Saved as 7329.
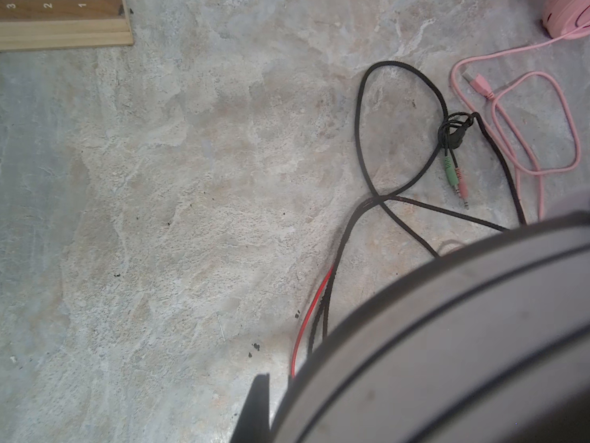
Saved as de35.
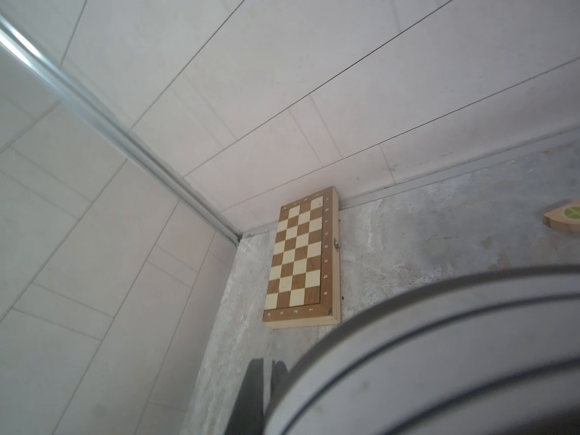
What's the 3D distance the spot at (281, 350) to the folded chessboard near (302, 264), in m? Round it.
0.13 m
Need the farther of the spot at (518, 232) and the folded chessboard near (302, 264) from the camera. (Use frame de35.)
the folded chessboard near (302, 264)
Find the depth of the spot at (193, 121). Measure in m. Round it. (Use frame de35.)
0.44 m
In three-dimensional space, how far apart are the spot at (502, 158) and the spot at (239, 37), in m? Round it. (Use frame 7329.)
0.35 m
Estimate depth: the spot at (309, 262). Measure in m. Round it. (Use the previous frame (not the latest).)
0.27 m
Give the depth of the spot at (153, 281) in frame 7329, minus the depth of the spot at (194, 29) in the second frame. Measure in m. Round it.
-0.11 m
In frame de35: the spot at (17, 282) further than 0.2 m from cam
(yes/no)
yes
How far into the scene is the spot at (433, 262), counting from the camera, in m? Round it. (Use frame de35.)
0.33 m
